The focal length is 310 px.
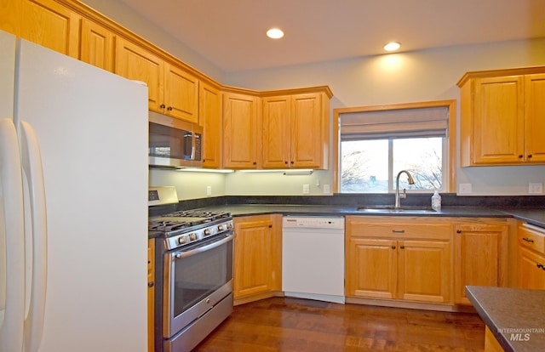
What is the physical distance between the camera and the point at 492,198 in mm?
3205

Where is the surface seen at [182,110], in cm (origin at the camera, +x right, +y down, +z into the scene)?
(-77, -56, 269)

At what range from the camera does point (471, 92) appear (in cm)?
295

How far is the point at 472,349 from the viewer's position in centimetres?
223

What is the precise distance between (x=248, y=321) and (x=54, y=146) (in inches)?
85.5

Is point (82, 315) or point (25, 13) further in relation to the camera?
point (25, 13)

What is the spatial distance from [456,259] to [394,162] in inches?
47.0

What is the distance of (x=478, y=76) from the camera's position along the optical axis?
293 cm

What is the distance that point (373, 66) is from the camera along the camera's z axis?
3.49 meters

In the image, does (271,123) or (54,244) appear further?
(271,123)

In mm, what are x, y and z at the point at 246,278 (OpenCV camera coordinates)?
(-246, 972, 2984)

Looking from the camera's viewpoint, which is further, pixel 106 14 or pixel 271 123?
pixel 271 123

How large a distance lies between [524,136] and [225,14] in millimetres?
2853

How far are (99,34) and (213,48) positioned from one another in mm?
1534

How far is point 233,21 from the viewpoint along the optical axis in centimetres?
274

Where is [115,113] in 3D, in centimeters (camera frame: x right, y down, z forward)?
(-64, -26, 129)

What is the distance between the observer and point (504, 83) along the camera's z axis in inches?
113

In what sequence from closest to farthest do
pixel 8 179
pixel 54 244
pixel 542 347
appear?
1. pixel 542 347
2. pixel 8 179
3. pixel 54 244

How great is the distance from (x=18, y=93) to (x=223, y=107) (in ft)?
7.95

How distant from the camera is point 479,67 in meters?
3.21

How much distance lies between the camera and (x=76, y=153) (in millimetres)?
1113

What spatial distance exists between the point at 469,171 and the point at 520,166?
1.48 ft

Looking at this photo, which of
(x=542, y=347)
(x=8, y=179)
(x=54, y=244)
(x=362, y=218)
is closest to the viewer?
(x=542, y=347)
